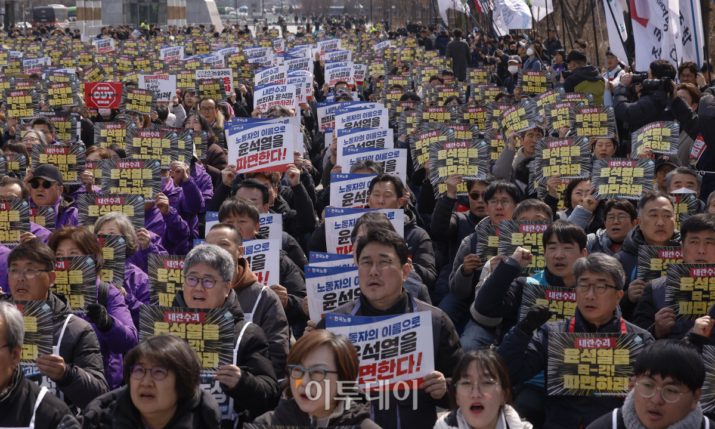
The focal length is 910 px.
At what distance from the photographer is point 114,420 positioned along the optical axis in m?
3.80

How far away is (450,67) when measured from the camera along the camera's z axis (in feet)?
78.0

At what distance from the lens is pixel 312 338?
378 centimetres

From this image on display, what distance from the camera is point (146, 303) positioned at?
20.9 feet

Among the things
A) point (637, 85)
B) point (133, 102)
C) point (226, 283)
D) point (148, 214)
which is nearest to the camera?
point (226, 283)

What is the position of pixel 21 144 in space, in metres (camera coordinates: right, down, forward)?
(-3.87, -0.81, 10.48)

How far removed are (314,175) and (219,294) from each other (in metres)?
6.85

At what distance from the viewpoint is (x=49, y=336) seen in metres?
4.39

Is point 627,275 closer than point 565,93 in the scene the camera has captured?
Yes

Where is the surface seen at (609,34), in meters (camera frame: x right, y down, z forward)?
(4.04, -2.88, 14.59)

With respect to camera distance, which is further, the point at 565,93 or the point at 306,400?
the point at 565,93

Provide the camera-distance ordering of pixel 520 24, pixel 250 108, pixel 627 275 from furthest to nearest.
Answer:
pixel 520 24 → pixel 250 108 → pixel 627 275

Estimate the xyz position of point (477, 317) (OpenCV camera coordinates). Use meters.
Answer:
(0.76, 0.65, 5.78)

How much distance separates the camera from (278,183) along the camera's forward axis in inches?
354

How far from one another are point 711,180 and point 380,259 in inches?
212

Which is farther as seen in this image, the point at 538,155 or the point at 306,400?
the point at 538,155

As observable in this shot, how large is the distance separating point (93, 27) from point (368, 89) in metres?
51.0

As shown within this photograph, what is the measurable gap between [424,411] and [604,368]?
940mm

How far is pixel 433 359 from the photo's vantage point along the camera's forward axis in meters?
4.29

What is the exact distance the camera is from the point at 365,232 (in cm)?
587

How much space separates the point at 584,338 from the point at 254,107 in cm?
1062

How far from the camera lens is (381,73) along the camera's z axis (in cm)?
2186

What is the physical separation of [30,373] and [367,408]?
1870 millimetres
